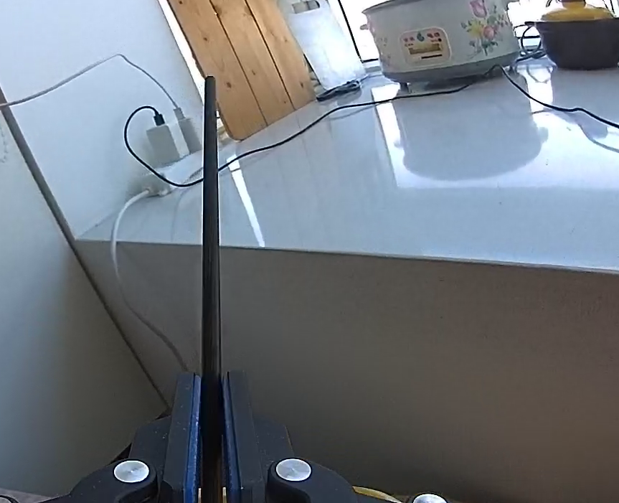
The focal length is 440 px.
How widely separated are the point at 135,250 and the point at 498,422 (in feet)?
1.186

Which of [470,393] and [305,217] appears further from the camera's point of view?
[305,217]

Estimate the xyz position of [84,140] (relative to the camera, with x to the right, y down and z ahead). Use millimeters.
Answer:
(-281, -146, 499)

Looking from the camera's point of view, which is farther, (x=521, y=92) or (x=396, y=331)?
(x=521, y=92)

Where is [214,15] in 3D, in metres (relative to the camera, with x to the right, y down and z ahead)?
(-0.140, -0.397, 0.653)

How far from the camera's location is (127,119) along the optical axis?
1.803ft

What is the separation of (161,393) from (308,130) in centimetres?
44.6

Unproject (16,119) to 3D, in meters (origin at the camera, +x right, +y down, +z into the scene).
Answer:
(-0.337, -0.164, 0.422)

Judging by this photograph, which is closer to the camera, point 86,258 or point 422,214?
point 422,214

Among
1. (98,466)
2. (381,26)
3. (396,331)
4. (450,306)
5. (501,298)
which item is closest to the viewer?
(501,298)

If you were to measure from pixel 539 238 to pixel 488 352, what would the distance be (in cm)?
7.3

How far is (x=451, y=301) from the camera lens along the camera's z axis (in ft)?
0.807

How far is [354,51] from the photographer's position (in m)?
0.941

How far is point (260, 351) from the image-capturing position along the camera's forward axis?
0.379 meters

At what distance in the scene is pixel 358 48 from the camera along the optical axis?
3.160ft

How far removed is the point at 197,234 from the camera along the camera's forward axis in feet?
1.242

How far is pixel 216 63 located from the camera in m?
0.657

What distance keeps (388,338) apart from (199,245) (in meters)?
0.173

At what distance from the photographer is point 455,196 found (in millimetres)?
300

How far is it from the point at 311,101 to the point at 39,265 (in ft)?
1.958

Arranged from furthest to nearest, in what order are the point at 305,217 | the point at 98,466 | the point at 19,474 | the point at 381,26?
the point at 381,26 → the point at 98,466 → the point at 19,474 → the point at 305,217

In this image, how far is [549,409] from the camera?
0.773ft

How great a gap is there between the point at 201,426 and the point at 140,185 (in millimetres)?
540
